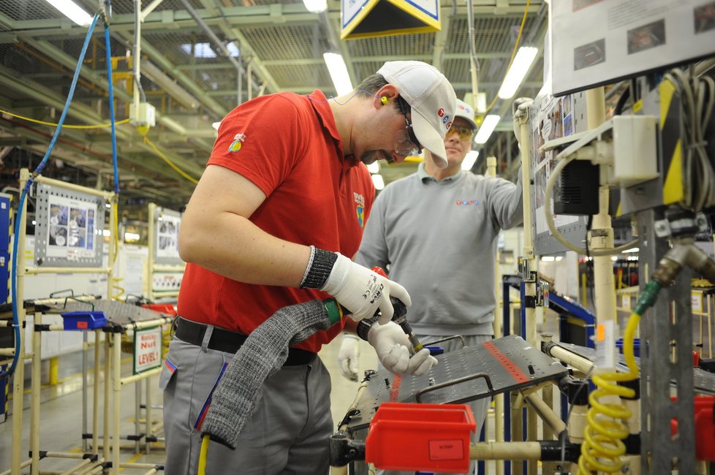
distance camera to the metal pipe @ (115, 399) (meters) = 3.01
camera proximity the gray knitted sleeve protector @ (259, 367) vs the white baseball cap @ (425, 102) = gray knitted sleeve protector
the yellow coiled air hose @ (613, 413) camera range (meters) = 1.04
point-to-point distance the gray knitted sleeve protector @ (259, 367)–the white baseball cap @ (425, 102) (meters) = 0.77
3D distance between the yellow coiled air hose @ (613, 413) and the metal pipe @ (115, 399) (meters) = 2.56
